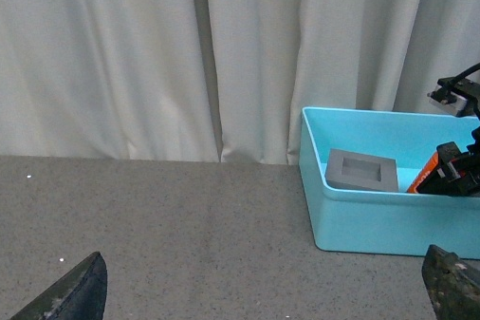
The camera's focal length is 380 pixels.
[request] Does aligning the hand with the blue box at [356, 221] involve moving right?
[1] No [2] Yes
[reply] 2
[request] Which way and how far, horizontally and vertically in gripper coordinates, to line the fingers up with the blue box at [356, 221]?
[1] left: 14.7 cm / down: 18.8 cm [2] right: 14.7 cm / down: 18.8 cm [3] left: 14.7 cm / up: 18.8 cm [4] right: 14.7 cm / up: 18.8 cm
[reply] 2
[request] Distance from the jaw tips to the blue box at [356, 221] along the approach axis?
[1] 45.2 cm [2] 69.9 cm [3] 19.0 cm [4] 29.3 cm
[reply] 4
